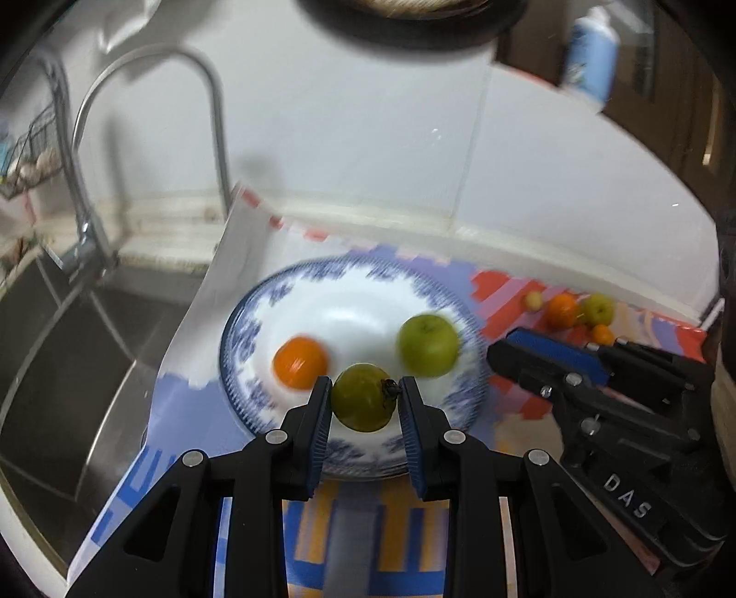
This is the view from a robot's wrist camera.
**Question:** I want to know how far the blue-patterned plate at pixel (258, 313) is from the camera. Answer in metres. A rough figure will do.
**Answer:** About 0.24 metres.

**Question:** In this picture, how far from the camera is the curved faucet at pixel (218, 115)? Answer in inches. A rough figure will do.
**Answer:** About 6 inches.

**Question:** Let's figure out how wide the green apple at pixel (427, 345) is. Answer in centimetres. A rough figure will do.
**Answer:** About 5 centimetres.

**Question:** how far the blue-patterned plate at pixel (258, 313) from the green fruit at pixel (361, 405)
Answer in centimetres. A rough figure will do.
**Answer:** About 17 centimetres.

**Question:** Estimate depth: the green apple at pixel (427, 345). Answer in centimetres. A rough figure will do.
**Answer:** About 19 centimetres.

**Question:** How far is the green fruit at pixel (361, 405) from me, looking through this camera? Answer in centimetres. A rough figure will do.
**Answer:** About 10 centimetres.

